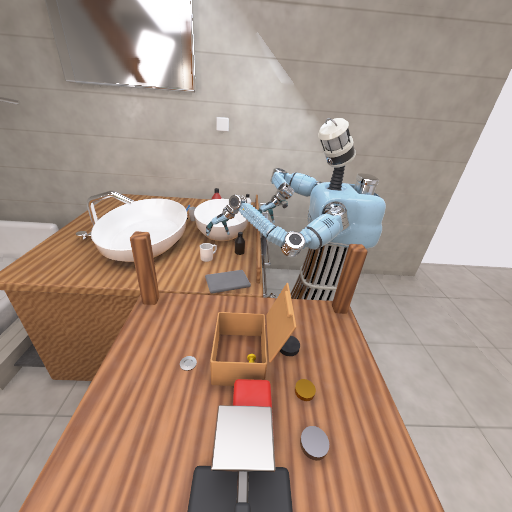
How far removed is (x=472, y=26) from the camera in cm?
180.8

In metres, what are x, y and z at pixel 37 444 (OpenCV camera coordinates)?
(-1.093, 0.943, 1.327)

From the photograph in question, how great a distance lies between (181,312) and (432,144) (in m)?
2.396

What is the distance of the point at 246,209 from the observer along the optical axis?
120.3cm

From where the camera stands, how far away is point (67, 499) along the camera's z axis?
1.805 feet

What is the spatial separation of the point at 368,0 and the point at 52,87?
2.296 m

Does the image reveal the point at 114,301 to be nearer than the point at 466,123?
Yes

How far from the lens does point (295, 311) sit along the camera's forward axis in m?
1.083

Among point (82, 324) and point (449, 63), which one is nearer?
point (82, 324)

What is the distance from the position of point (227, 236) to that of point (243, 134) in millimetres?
1026

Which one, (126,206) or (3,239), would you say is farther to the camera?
(3,239)

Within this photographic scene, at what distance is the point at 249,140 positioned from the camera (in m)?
2.168

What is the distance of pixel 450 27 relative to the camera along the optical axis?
1.809 meters

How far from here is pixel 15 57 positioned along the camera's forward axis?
6.141 ft

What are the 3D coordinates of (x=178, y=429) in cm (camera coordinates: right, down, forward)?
(-19.8, 44.4, 67.8)

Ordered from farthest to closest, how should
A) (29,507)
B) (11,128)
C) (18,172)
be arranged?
(18,172) > (11,128) > (29,507)

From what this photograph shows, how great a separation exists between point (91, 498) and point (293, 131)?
2281 millimetres

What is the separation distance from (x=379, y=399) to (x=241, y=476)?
0.472 metres

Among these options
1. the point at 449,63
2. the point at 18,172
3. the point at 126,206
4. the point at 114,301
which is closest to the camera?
the point at 114,301

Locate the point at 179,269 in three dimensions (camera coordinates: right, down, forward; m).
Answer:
(-0.396, 0.070, 1.372)

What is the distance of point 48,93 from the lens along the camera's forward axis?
6.515 feet

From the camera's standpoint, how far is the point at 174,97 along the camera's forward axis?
2.007 meters

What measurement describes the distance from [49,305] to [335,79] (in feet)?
7.609
